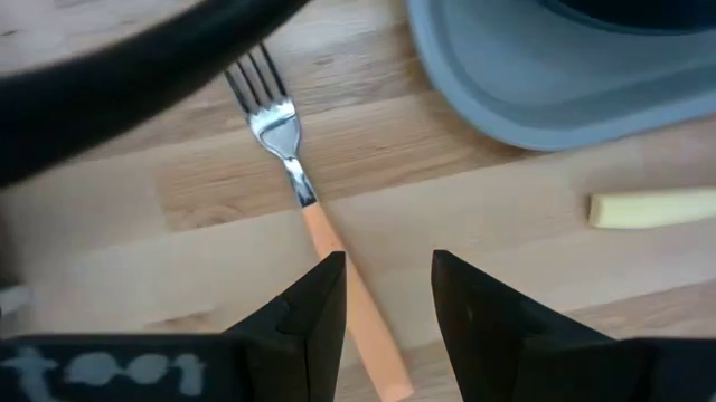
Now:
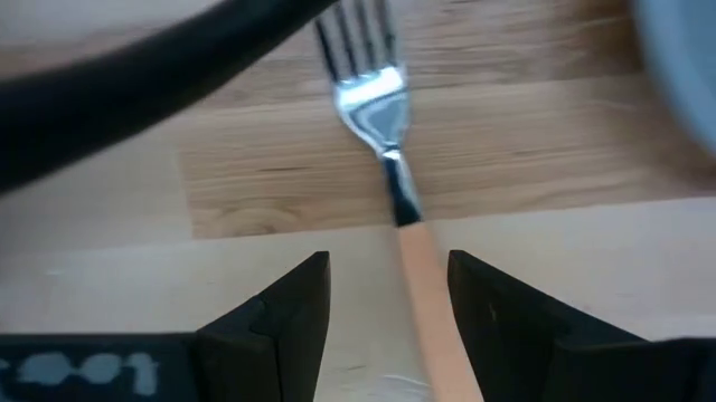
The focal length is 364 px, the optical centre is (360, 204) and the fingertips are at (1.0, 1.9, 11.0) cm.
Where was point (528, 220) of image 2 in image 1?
[393, 193]
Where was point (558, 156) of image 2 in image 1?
[406, 148]
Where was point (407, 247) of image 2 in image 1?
[311, 221]
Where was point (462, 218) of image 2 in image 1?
[346, 197]
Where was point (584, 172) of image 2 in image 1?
[426, 156]
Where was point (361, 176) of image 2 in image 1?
[275, 177]
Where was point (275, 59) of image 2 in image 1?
[205, 107]
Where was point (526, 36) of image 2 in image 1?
[370, 72]
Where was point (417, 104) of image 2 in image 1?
[304, 125]
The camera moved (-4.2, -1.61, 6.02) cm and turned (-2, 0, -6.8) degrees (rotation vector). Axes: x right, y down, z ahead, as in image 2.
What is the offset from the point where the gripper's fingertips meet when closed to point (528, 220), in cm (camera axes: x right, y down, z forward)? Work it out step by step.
Same point in image 1: (393, 193)
Lens distortion: small
Corrected for the turn = (393, 193) rotated by (2, 0, 6.8) degrees = (395, 184)
Parallax in x = 395 − 528 = -133 px
Pixels from centre = 395 − 360 = 35 px
Depth = (focal length × move right − pixels from centre × move ahead) / parallax = (364 × (-4.2) − 35 × 6.02) / (-133) = (-1528.8 − 210.7) / (-133) = -1739.5 / (-133) = 13.1 cm
Right of the camera = (x − centre x) × depth / focal length = (528 − 360) × 13.1 / 364 = 6.0 cm
Down from the camera = (y − centre y) × depth / focal length = (220 − 204) × 13.1 / 364 = 0.6 cm
From the fingertips = (right, down, depth) − fingertips = (6.0, 0.6, 13.1) − (1.0, 1.9, 11.0) = (5.0, -1.3, 2.1) cm
If I closed now, would that point be between the fingertips? no
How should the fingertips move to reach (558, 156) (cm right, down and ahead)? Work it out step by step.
Same point in image 1: (406, 148)
Lens distortion: small
Corrected for the turn = (406, 148) rotated by (2, 0, 6.8) degrees = (413, 141)
Parallax in x = 413 − 558 = -145 px
Pixels from centre = 413 − 360 = 53 px
Depth = (focal length × move right − pixels from centre × move ahead) / parallax = (364 × (-4.2) − 53 × 6.02) / (-145) = (-1528.8 − 319.06) / (-145) = -1847.86 / (-145) = 12.7 cm
Right of the camera = (x − centre x) × depth / focal length = (558 − 360) × 12.7 / 364 = 6.9 cm
Down from the camera = (y − centre y) × depth / focal length = (156 − 204) × 12.7 / 364 = -1.7 cm
From the fingertips = (right, down, depth) − fingertips = (6.9, -1.7, 12.7) − (1.0, 1.9, 11.0) = (5.9, -3.6, 1.7) cm
If I closed now, would that point be between the fingertips? no
